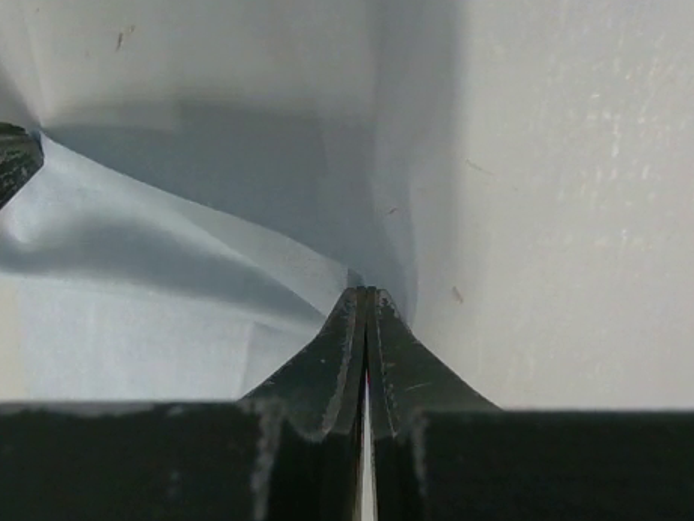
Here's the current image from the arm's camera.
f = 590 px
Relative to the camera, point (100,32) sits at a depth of 0.158 meters.
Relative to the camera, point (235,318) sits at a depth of 0.197 meters.
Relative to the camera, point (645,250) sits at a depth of 0.158 meters.
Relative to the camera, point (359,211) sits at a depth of 0.169 meters.
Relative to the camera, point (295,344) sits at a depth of 0.197 meters.
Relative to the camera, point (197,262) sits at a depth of 0.189 meters.
